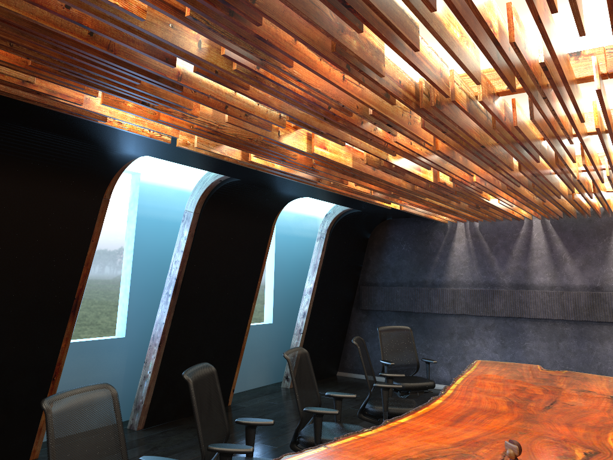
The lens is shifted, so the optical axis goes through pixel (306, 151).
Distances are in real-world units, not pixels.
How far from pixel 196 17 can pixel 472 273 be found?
334 inches

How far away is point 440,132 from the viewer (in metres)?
3.99

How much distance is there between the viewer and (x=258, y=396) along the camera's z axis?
8435 mm

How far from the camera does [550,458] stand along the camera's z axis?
3188 mm

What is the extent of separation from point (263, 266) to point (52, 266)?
3.43 metres

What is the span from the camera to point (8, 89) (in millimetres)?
3194

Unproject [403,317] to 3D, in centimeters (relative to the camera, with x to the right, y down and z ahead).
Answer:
(185, 316, 998)

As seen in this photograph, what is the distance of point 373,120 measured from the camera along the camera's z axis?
3.64 metres

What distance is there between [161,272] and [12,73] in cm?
521

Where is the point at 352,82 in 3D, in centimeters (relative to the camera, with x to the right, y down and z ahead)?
(28, -40, 312)

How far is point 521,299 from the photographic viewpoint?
352 inches

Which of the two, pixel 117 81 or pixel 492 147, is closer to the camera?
pixel 117 81

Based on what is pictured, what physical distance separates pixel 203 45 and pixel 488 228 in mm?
8054

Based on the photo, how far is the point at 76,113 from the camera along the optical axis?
3575 millimetres

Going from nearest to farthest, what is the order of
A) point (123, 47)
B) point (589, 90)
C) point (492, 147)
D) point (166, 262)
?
point (123, 47) < point (492, 147) < point (589, 90) < point (166, 262)

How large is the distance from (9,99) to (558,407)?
5.04 m

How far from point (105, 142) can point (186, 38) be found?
8.75ft

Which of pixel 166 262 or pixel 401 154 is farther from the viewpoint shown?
pixel 166 262

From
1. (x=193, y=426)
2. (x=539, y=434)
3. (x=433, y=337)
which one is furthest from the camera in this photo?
(x=433, y=337)

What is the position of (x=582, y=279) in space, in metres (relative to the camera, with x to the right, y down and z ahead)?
(4.48, 2.08, 8.52)

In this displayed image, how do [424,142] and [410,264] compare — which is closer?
[424,142]

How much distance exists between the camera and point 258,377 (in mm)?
9212

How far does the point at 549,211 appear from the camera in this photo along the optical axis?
26.6 ft
